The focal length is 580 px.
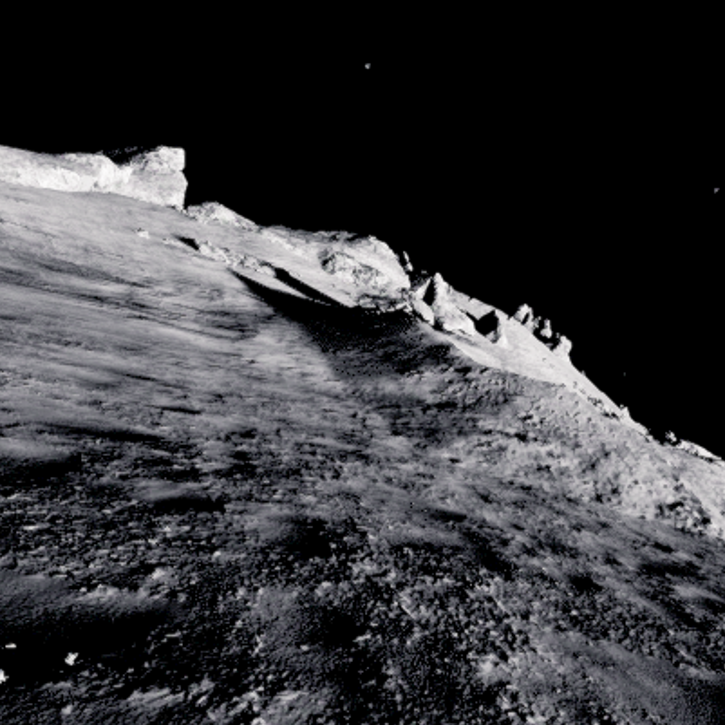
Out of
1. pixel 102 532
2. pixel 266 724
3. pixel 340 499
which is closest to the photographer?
pixel 266 724

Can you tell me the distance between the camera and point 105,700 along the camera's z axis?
77.9 inches

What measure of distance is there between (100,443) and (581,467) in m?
14.1

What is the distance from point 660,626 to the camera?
5.07 m

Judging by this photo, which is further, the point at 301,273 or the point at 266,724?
the point at 301,273

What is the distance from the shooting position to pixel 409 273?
194 feet

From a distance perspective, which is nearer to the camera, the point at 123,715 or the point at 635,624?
the point at 123,715

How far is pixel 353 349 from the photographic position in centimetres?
2310

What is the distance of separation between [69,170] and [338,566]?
4198cm

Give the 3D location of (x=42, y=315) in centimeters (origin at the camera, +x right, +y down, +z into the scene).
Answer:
(-676, -94, 1242)

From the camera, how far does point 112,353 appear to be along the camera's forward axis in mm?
11133

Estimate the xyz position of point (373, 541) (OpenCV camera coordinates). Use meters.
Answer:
(0.10, 1.58, 4.94)

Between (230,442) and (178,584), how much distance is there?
14.7 feet

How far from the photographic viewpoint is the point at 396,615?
3388mm

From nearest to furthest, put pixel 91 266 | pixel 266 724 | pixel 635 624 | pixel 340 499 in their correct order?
1. pixel 266 724
2. pixel 635 624
3. pixel 340 499
4. pixel 91 266

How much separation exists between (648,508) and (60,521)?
15.1m

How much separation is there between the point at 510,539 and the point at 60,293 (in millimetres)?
15056

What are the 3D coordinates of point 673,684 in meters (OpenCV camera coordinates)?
(2.08, 2.16, 3.67)

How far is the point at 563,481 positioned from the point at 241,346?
10.6 m

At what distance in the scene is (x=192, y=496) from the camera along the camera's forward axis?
4.83m

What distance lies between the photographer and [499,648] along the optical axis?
338 cm

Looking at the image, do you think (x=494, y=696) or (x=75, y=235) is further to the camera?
(x=75, y=235)

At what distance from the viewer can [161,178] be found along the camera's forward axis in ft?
168
